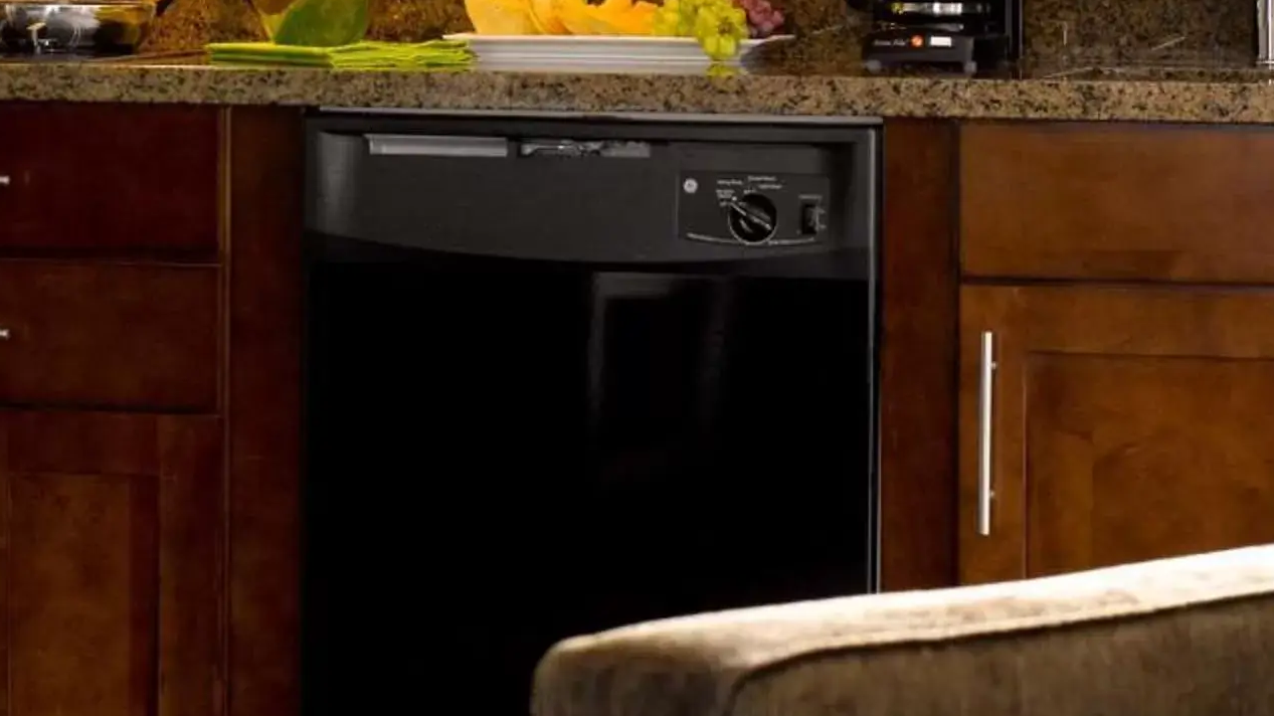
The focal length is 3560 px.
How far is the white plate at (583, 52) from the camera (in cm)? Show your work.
Edge pixels: (469, 52), (708, 56)
True size ~ 27.0 cm
Size in pixels = sqrt((708 - 469)**2 + (56 - 52)**2) = 239 px
Distance from the camera = focal length * true size / size in pixels = 3560 * 27.0 / 239 = 402.2 cm
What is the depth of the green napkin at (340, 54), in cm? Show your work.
Edge pixels: (206, 55), (472, 55)
True size ~ 29.8 cm
Size in pixels = 472 - 206 = 266 px
Distance from the camera = focal length * true size / size in pixels = 3560 * 29.8 / 266 = 398.8 cm
